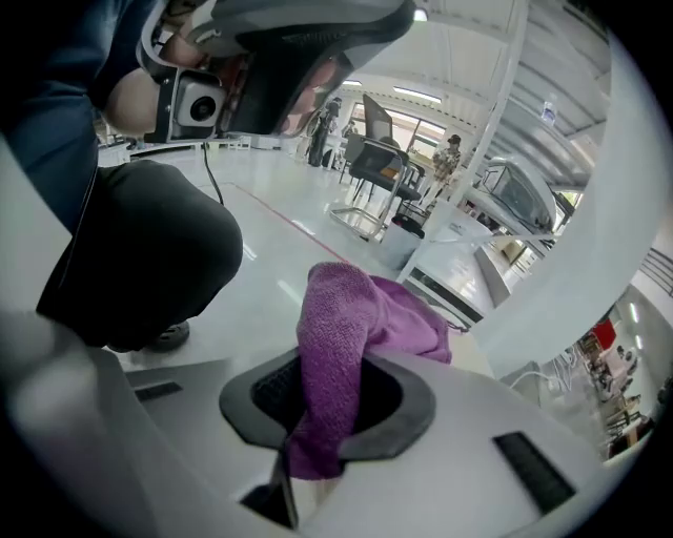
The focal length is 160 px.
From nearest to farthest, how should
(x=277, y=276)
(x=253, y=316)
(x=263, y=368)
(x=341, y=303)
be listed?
1. (x=263, y=368)
2. (x=341, y=303)
3. (x=253, y=316)
4. (x=277, y=276)

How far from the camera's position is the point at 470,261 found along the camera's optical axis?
105.7 cm

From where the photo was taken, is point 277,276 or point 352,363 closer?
point 352,363

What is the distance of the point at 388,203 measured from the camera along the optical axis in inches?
37.63

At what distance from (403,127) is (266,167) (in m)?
4.428

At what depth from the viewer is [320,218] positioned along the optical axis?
124.4 centimetres

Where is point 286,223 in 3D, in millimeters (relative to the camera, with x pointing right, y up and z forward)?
(-332, 290, 1049)

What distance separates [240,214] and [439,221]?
117.8cm

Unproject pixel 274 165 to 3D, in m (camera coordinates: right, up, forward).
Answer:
(-1.008, 1.687, 2.331)

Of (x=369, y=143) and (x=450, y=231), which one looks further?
(x=450, y=231)

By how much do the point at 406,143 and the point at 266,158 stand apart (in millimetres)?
4140

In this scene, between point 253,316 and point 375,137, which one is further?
point 375,137

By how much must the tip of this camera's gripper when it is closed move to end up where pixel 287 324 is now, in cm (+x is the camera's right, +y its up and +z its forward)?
(-16.4, -16.1, 43.8)

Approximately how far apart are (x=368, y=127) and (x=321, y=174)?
6.167 ft

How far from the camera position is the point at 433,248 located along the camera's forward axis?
0.954 m

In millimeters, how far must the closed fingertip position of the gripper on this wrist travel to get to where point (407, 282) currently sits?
823

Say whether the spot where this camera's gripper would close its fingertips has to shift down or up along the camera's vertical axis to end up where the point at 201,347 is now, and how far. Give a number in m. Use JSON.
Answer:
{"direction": "down", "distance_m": 0.208}

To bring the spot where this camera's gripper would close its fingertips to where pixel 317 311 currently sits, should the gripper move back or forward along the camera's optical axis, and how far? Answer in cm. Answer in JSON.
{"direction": "back", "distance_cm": 2.0}

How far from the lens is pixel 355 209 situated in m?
1.612

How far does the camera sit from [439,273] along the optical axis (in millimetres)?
744

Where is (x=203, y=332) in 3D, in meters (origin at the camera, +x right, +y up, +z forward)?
(-0.439, -0.226, 0.419)

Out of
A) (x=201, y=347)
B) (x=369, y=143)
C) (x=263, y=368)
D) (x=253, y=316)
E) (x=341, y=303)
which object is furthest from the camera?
(x=369, y=143)

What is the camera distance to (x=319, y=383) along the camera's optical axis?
0.234 ft

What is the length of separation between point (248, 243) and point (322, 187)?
149.1 cm

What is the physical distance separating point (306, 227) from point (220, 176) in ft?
4.771

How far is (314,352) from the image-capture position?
0.077 m

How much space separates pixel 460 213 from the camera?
1299 millimetres
